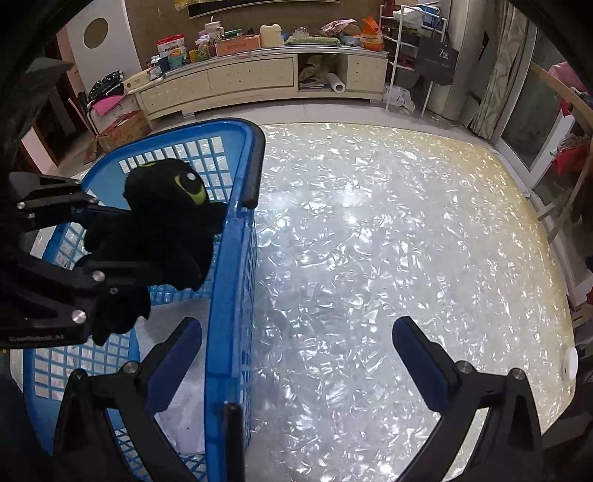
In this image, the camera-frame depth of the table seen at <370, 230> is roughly 9.9 inches.
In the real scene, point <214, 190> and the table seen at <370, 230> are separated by 6.8 inches, point to point.
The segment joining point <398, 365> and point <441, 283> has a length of 4.2 inches.
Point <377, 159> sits 12.5 inches from the camera.
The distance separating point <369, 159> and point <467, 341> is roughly 11.2 inches.
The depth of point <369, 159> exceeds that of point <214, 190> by 5.0 inches.
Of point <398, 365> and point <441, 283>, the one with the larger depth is point <441, 283>.
